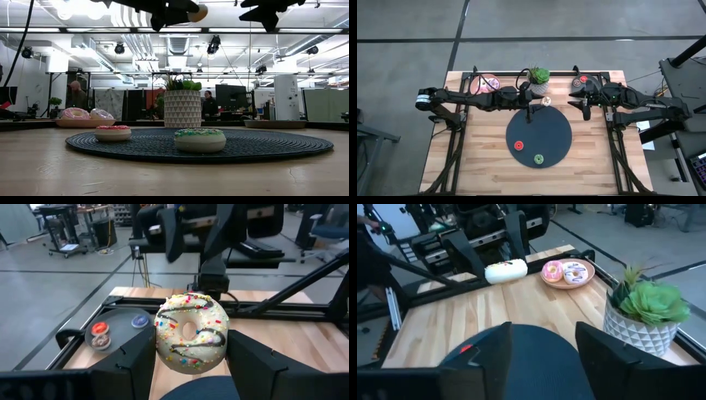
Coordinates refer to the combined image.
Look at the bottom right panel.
### What is the distance that the fingertips are from the plant at (649, 310), in centimetres? Digits only.
26.5

